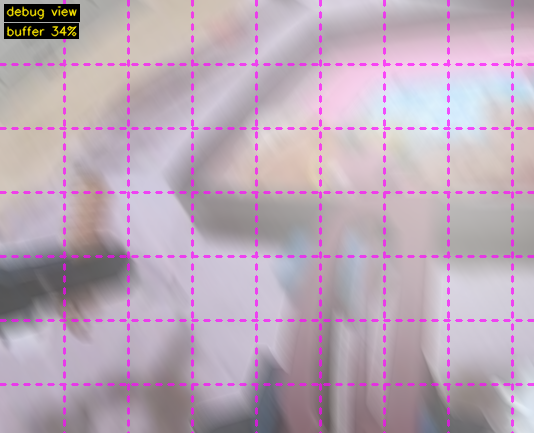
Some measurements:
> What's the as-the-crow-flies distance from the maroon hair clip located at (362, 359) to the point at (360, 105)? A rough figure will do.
294 mm
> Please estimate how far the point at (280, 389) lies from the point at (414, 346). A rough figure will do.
30 mm
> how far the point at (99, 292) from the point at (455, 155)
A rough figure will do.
172 mm
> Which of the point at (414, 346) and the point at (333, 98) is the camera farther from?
the point at (333, 98)
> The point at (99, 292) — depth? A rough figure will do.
196 mm
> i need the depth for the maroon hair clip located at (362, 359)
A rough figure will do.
106 mm
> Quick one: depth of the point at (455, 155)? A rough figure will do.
228 mm
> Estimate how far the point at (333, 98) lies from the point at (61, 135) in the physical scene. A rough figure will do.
519 mm
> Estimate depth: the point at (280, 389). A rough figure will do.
104 mm
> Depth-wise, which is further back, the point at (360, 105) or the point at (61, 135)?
the point at (61, 135)
